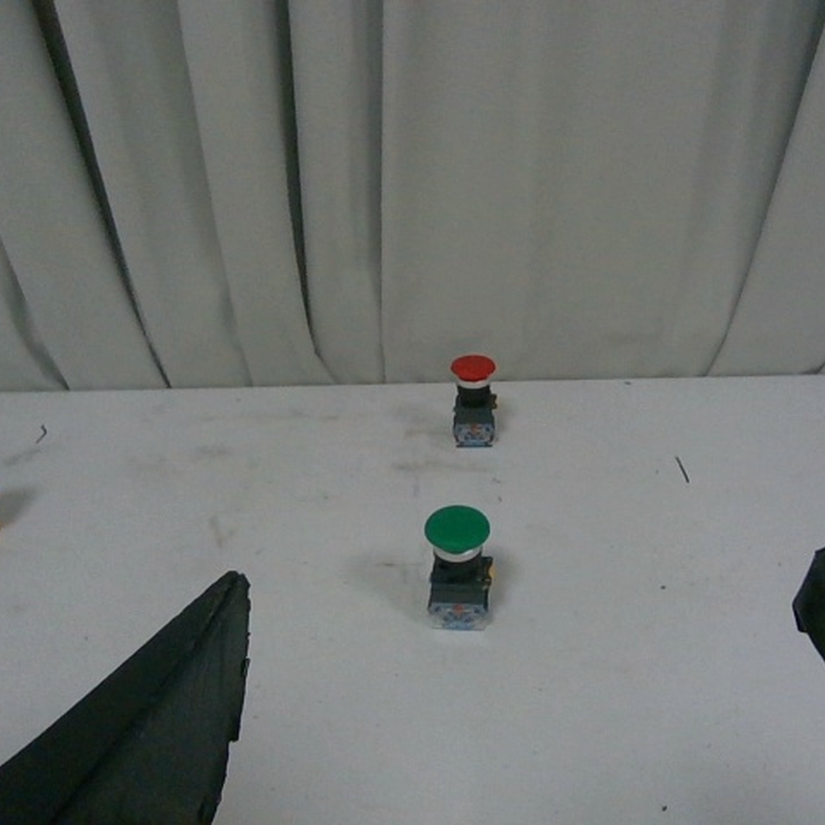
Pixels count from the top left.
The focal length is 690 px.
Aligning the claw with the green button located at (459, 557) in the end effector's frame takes 0.1 cm left and 19.3 cm down.
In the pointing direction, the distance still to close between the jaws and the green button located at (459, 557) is 22.2 cm.
